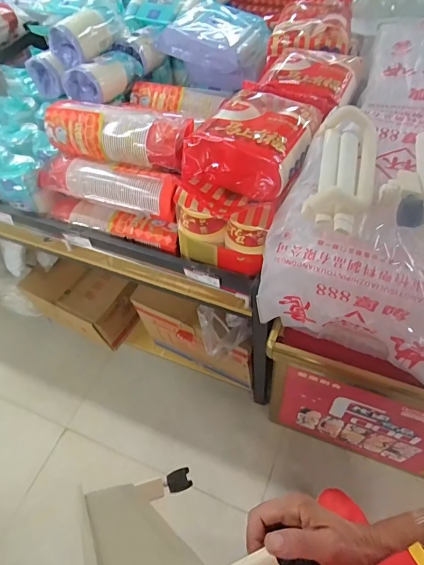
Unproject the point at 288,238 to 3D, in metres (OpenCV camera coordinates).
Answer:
(0.138, -0.079, 0.660)

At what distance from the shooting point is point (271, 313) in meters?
0.745

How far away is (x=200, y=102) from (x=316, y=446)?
1.300 metres

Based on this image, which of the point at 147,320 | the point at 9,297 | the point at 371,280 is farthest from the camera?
the point at 9,297

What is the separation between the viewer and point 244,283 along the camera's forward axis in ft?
2.978

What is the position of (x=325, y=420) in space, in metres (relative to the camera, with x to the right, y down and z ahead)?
(0.374, 0.453, 1.228)

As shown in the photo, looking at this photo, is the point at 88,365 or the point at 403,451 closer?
the point at 403,451

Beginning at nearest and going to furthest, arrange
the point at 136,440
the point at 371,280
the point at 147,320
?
1. the point at 371,280
2. the point at 147,320
3. the point at 136,440

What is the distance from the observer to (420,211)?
0.590 metres

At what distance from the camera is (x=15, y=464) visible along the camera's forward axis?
1563 millimetres

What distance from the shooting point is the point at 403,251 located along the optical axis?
1.871 feet

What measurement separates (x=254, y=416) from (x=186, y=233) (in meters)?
0.879

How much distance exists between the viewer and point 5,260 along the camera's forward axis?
146.2 centimetres

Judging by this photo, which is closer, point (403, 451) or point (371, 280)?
point (371, 280)

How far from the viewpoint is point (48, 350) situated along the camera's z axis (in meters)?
1.765

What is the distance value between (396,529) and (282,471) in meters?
1.146

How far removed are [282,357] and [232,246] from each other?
0.296 m

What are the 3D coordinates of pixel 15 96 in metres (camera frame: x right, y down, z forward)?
(-0.651, -0.620, 1.263)

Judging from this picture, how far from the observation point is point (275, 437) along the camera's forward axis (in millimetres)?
1438

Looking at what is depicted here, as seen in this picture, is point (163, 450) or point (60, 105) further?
point (163, 450)

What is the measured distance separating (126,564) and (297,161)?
0.728m

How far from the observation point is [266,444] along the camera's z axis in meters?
1.420

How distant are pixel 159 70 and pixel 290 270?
1.042 meters
